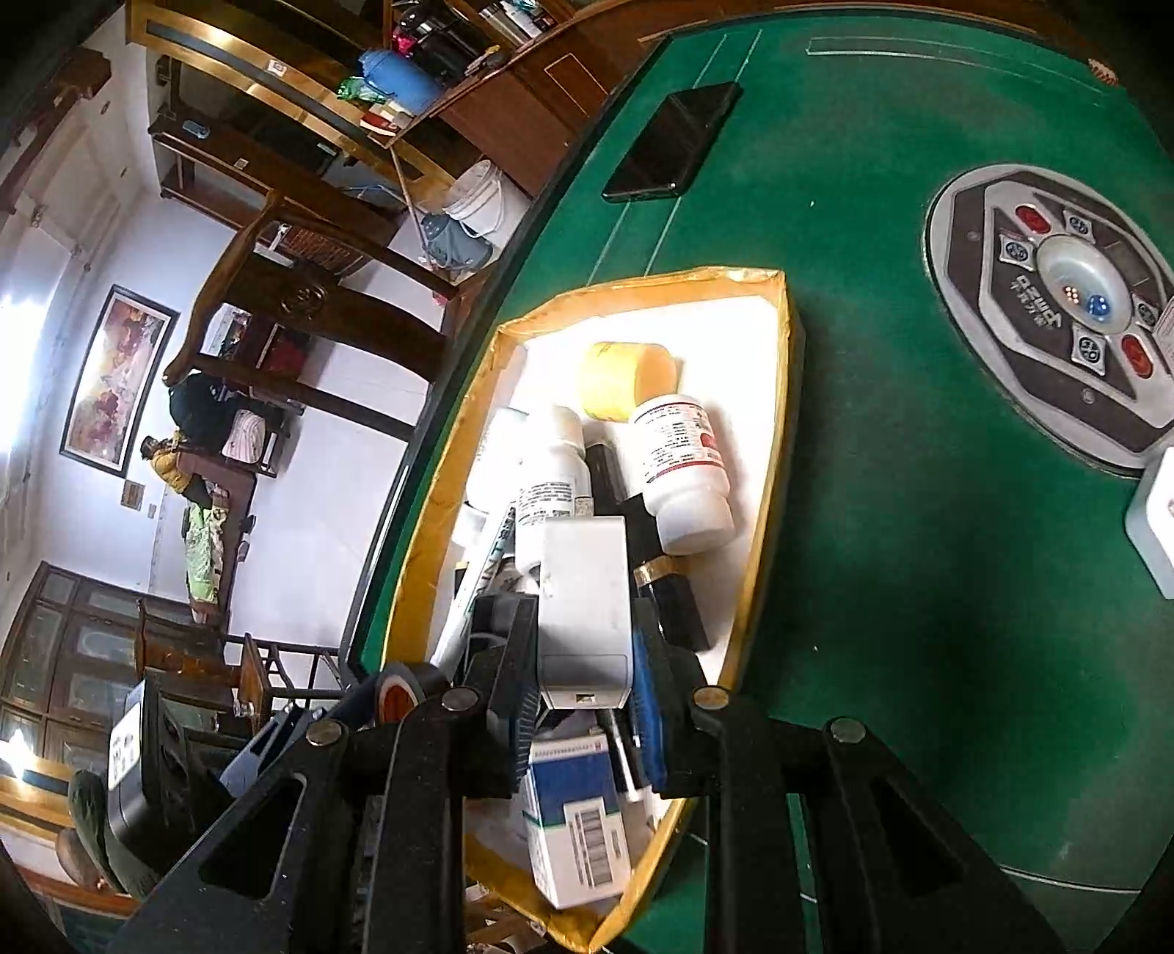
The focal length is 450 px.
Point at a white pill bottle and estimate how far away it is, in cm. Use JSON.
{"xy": [687, 478], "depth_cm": 16.4}
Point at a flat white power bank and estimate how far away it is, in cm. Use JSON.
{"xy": [584, 610], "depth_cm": 11.1}
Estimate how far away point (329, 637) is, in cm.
186.3
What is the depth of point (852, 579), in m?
0.149
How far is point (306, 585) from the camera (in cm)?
215.1
